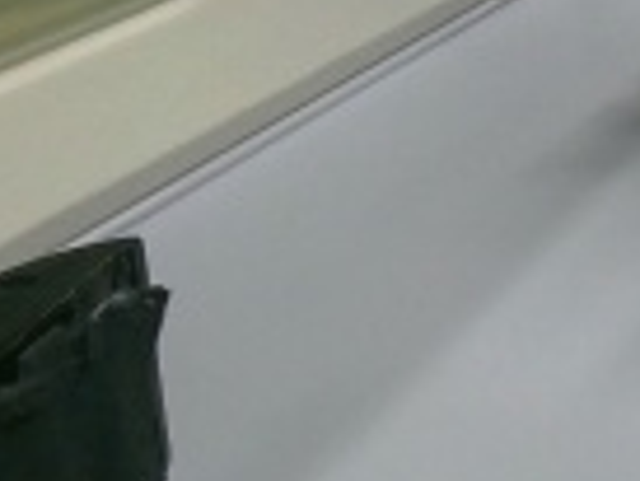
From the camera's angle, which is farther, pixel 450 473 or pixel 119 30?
pixel 119 30

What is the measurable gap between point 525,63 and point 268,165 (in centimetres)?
10.5

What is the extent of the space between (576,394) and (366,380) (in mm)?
48

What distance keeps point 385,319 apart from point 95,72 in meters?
0.112

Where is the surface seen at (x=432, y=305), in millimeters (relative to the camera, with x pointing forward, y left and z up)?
(250, -28, -16)

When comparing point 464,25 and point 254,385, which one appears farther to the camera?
point 464,25

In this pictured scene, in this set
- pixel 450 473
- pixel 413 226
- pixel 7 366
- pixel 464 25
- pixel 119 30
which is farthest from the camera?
pixel 464 25

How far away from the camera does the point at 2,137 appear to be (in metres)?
0.275

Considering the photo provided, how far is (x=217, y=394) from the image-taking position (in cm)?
22.9

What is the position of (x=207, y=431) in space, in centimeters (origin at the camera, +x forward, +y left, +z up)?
(22.2, 2.2, -4.0)

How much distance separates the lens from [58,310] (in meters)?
0.080

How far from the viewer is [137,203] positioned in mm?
272

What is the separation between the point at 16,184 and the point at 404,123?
110 millimetres

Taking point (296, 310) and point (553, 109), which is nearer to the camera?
point (296, 310)

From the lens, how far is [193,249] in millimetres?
265

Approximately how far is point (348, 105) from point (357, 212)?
0.053 meters

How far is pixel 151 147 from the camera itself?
0.900 ft

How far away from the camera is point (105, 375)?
0.083m

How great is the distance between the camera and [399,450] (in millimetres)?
217

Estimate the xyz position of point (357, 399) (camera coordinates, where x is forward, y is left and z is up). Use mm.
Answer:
(228, -9, -35)

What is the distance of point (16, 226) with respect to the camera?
0.250m

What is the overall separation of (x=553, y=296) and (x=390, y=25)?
0.118 meters

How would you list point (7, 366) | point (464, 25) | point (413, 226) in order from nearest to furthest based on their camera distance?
point (7, 366)
point (413, 226)
point (464, 25)
